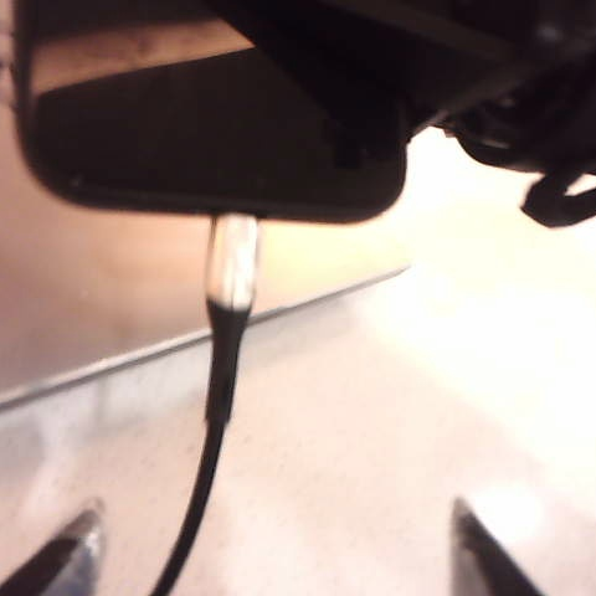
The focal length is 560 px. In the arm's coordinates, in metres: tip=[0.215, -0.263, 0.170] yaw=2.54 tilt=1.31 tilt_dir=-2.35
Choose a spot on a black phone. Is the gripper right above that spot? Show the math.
Black phone: at (211, 137)
Spot straight below the gripper: below the picture
Offset right in the picture ≈ -0.034 m
Offset up in the picture ≈ 0.058 m
Picture right, in the arm's axes = (cos(yaw), sin(yaw)) = (cos(2.54), sin(2.54)) = (-0.824, 0.566)
Picture up, in the arm's axes = (-sin(yaw), cos(yaw)) = (-0.566, -0.824)
Move = offset right × picture right + offset up × picture up = -0.034 × (-0.824, 0.566) + 0.058 × (-0.566, -0.824) = (-0.005, -0.067) m
Goal = tip + move = (0.215, -0.263) + (-0.005, -0.067) = (0.210, -0.330) m
Distance to move = √((-0.005)² + (-0.067)²) = 0.067 m
Lined up (within 0.02 m)? 0.067 ≥ 0.02, so no
